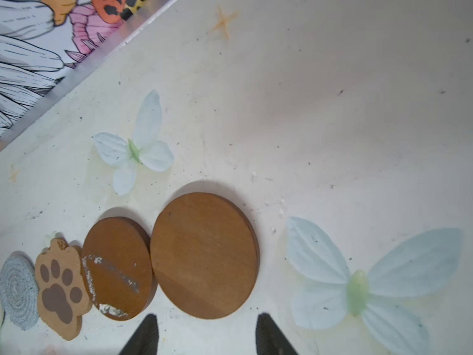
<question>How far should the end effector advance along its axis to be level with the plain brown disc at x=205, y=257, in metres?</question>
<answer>0.09 m or so.</answer>
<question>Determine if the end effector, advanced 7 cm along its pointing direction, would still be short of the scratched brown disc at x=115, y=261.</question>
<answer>Yep.</answer>
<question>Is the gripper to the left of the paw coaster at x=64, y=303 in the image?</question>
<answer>Nope.</answer>
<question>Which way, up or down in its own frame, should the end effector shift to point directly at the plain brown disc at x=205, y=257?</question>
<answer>For pointing at the plain brown disc at x=205, y=257, the required vertical shift in the gripper frame is down.</answer>
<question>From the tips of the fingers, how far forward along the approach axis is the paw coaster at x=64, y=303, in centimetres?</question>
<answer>Estimated 14 cm.</answer>
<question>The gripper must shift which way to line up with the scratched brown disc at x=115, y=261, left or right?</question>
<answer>Left.</answer>
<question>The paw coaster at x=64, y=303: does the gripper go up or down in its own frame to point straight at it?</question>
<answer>In the gripper's frame, pointing straight at the paw coaster at x=64, y=303 requires the gripper to move down.</answer>
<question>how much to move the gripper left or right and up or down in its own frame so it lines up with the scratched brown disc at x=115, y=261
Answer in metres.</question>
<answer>Move the gripper 0.10 m left and 0.08 m down.</answer>
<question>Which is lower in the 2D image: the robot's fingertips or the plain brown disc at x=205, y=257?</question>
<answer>The robot's fingertips are lower in the 2D image.</answer>
